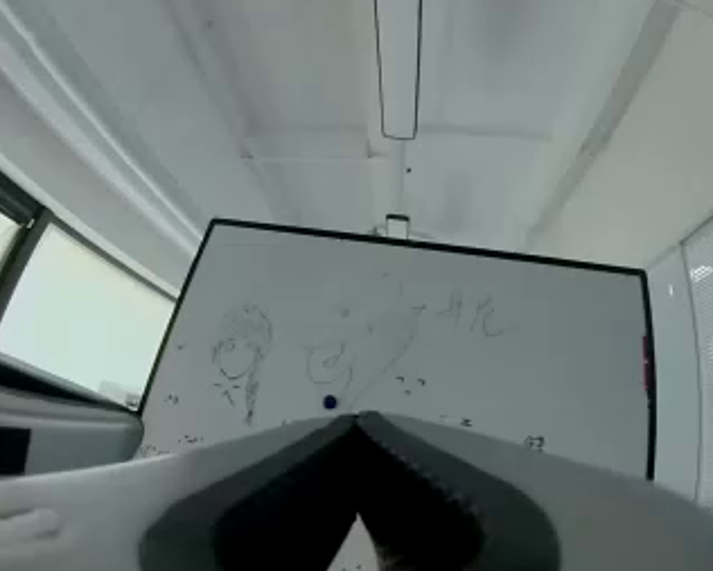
**Estimate the camera's range to the point at (222, 373).**
Looks like 2.6 ft.

**how far the point at (499, 192) from the point at (610, 116)**
Roughly 4.2 ft.

**closer one? the point at (62, 145) / the point at (569, 321)**
The point at (569, 321) is closest.

